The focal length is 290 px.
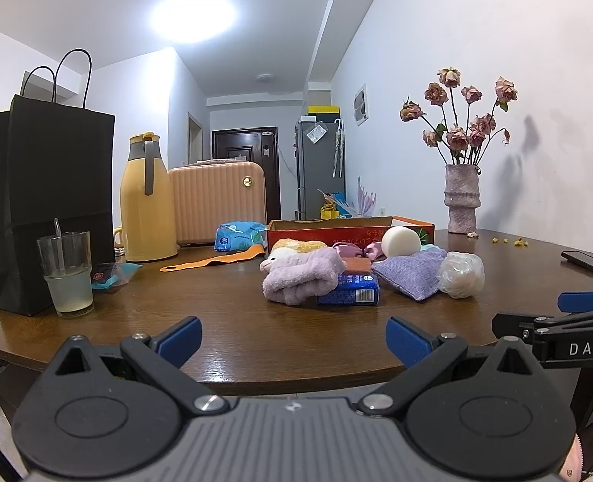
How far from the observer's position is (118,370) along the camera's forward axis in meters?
0.078

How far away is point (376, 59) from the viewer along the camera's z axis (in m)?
1.968

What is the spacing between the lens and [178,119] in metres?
3.026

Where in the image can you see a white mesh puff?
(461,275)

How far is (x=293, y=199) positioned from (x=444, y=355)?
502.9 cm

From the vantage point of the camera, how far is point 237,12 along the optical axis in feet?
6.940

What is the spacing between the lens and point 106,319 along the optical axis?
292 millimetres

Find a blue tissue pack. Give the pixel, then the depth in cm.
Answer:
(350,293), 33.0 cm

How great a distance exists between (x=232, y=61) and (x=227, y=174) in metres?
3.291

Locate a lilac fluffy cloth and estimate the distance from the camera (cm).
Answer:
(302, 278), 32.2 cm

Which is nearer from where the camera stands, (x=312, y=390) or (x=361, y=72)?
(x=312, y=390)

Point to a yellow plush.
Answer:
(298,246)

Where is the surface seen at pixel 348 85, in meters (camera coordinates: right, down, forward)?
(0.577, -1.741, 2.875)

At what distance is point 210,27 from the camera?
2.317 meters

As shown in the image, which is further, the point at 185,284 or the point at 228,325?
the point at 185,284

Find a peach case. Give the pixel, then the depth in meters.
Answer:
(219, 202), 0.803 meters

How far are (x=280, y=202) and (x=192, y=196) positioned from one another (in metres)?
4.321

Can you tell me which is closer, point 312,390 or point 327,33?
point 312,390

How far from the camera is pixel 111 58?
240.5 cm

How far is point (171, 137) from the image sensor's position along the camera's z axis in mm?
2829

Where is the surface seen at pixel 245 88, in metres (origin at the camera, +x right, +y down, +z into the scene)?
(-0.822, -2.493, 4.193)

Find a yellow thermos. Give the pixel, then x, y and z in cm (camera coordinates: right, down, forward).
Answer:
(147, 204), at (-34.1, -8.5, 60.0)

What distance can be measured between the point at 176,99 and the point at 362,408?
11.976 ft
